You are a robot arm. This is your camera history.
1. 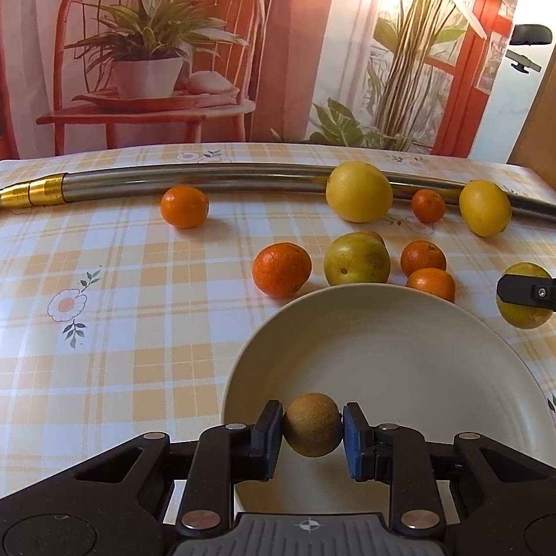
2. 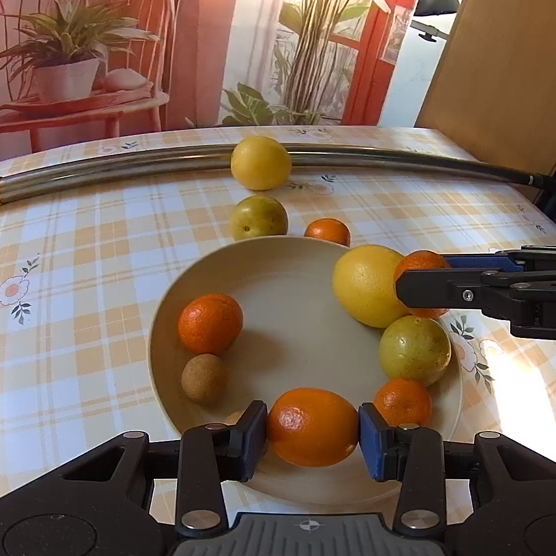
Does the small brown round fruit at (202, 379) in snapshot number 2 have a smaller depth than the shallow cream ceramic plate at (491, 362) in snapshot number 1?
yes
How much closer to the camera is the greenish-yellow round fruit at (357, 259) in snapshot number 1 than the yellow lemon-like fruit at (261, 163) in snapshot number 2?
9.0 cm
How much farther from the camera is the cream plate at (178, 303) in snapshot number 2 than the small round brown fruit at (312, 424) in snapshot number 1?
8.6 cm
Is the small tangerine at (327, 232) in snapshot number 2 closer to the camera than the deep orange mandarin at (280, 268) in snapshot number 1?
no
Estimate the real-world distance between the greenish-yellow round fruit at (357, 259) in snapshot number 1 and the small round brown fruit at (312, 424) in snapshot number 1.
13.4 cm
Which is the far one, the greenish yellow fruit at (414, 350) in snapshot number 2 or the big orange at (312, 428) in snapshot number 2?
the greenish yellow fruit
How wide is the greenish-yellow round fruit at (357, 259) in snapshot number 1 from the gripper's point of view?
4.5 cm
